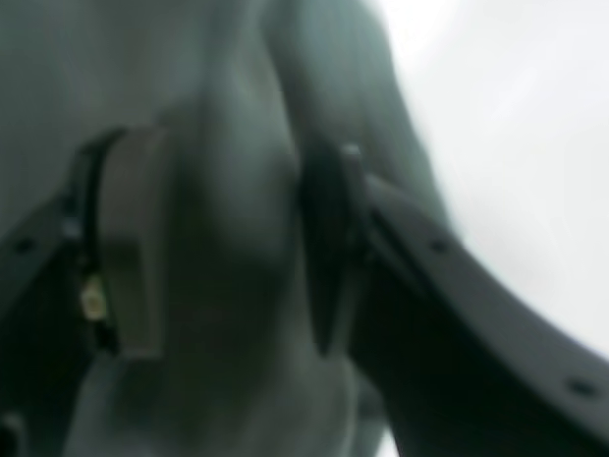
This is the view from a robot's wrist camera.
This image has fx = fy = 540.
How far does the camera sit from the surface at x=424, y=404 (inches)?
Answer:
3.1 in
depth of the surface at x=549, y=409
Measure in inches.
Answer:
2.2 in
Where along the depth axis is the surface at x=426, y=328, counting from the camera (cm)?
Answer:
7.5 cm
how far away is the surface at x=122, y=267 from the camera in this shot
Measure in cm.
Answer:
8.5 cm
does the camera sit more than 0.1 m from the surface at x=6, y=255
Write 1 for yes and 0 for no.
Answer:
0
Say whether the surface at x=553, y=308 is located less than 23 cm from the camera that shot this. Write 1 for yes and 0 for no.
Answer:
1
